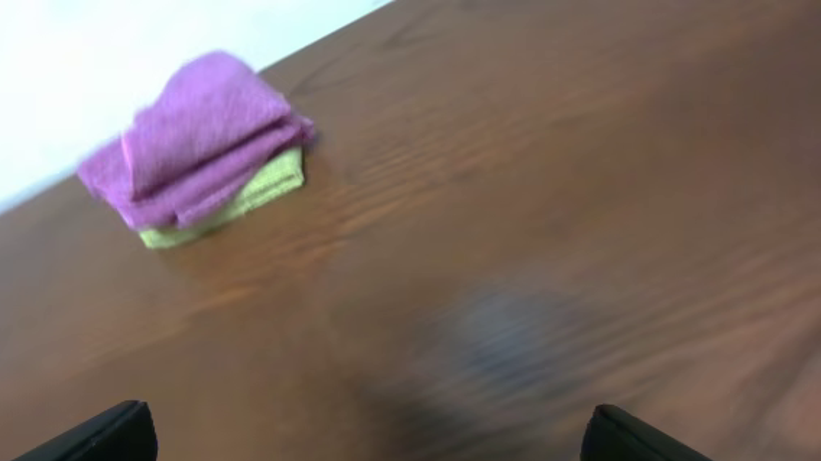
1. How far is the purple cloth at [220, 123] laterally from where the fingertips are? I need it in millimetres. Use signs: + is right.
-106
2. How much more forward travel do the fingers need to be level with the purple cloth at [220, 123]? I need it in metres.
0.285
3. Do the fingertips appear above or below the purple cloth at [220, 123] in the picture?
below
